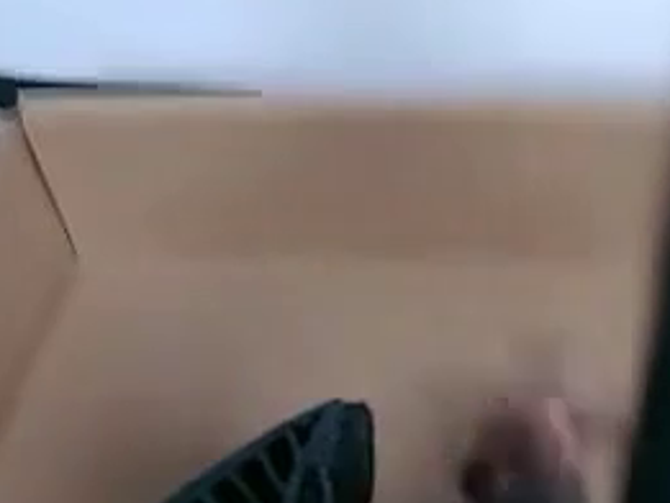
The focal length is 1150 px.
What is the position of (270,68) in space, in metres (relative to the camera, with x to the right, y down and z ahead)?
(-0.014, -0.042, 0.268)

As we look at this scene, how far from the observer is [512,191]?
0.683 ft

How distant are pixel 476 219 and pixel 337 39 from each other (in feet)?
0.21

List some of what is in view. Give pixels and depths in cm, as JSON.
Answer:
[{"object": "open cardboard box", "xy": [324, 173], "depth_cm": 21.6}]

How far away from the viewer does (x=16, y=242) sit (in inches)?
8.99

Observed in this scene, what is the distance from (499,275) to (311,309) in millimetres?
37

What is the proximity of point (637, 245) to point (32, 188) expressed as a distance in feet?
0.38

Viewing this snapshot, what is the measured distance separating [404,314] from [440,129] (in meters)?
0.04

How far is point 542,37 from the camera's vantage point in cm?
23.7

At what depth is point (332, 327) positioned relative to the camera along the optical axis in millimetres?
221

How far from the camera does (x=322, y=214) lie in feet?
0.73

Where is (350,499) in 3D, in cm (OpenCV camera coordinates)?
(0.2, 2.5, 11.5)

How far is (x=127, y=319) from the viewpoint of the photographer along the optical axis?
9.25 inches

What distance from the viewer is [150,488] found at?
206 millimetres

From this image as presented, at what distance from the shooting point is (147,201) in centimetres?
23.3
